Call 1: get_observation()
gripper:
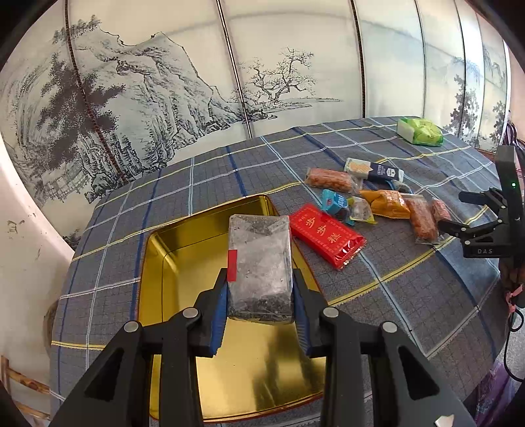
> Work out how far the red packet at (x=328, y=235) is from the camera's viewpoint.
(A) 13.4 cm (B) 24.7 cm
(B) 24.7 cm
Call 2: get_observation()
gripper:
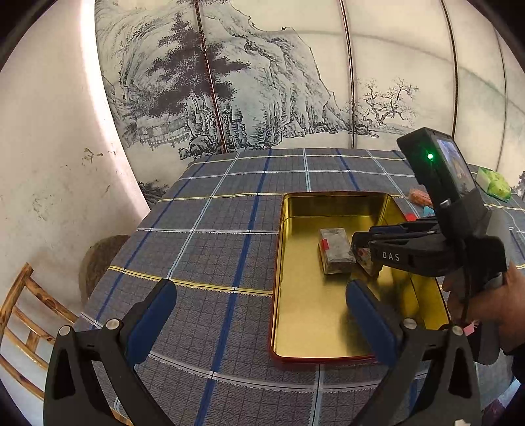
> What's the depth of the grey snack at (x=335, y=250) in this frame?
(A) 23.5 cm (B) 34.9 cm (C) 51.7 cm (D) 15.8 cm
(A) 23.5 cm
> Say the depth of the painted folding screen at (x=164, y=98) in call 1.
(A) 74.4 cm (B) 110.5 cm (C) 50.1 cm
(C) 50.1 cm
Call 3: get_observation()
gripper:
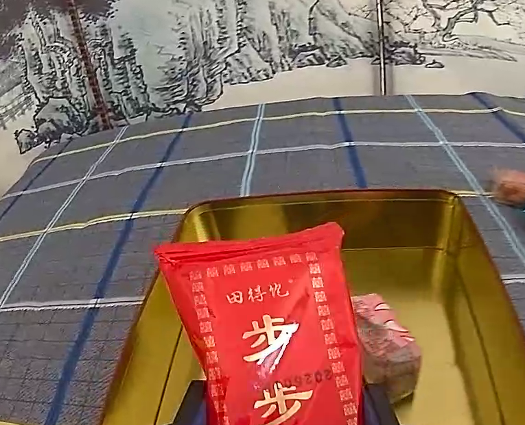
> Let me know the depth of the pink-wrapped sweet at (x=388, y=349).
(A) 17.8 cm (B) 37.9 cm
(A) 17.8 cm
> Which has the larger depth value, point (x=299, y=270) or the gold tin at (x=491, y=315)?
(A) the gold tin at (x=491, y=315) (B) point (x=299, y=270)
(A) the gold tin at (x=491, y=315)
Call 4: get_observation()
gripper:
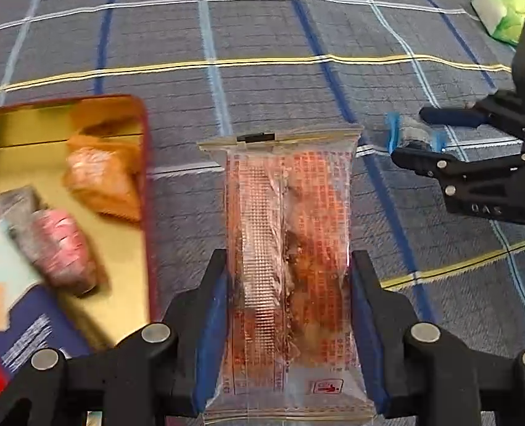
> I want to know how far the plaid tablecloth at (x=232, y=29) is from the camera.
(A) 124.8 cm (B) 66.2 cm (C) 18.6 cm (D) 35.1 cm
(D) 35.1 cm
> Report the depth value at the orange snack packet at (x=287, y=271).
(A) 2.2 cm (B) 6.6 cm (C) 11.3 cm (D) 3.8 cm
(C) 11.3 cm
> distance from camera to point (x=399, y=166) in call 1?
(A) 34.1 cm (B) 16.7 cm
(A) 34.1 cm
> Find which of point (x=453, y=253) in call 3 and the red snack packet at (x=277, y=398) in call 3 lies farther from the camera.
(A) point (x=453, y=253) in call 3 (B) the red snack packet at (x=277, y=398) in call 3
(A) point (x=453, y=253) in call 3
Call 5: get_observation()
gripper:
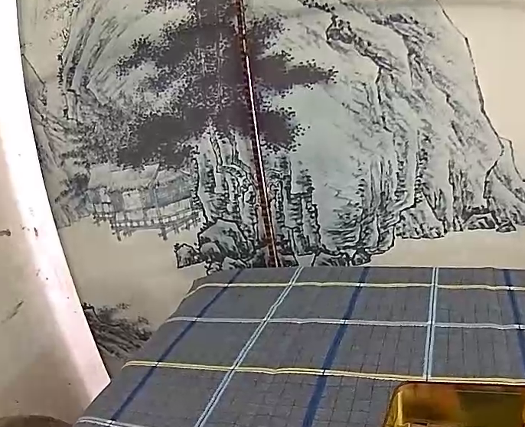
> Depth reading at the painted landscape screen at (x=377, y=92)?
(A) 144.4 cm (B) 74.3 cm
(B) 74.3 cm
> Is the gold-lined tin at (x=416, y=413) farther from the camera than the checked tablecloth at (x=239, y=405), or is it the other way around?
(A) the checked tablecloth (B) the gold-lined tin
(A) the checked tablecloth
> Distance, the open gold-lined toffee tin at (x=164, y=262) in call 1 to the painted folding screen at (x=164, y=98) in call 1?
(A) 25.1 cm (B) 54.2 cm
(B) 54.2 cm
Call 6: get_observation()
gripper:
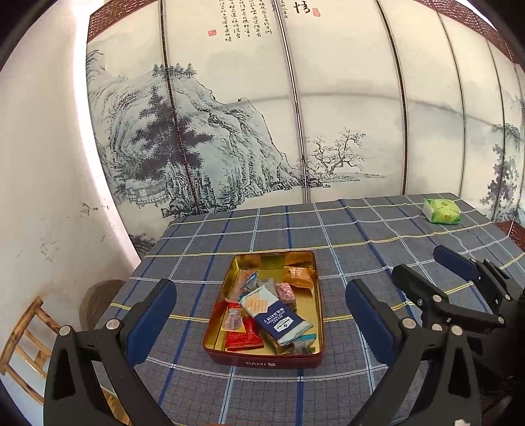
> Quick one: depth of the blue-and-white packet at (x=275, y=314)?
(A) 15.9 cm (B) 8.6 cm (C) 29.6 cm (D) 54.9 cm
(C) 29.6 cm
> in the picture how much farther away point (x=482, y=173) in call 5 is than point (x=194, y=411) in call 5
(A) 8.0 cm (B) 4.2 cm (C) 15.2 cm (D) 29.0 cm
(D) 29.0 cm
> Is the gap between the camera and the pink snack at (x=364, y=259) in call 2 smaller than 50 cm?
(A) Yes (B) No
(A) Yes
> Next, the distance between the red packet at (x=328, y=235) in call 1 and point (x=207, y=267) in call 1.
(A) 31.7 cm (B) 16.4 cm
(B) 16.4 cm
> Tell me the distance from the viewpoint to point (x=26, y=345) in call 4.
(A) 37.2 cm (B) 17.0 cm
(B) 17.0 cm
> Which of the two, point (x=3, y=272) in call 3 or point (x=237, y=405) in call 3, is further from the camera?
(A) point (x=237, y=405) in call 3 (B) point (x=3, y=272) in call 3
(B) point (x=3, y=272) in call 3
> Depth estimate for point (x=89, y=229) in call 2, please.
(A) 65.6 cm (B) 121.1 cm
(A) 65.6 cm
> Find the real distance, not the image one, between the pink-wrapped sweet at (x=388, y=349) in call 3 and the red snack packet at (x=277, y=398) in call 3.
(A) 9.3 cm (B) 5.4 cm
(A) 9.3 cm
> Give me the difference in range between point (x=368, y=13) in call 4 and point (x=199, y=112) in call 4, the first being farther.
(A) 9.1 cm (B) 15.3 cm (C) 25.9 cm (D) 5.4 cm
(A) 9.1 cm
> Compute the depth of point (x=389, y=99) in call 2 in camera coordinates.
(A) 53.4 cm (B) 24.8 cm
(A) 53.4 cm
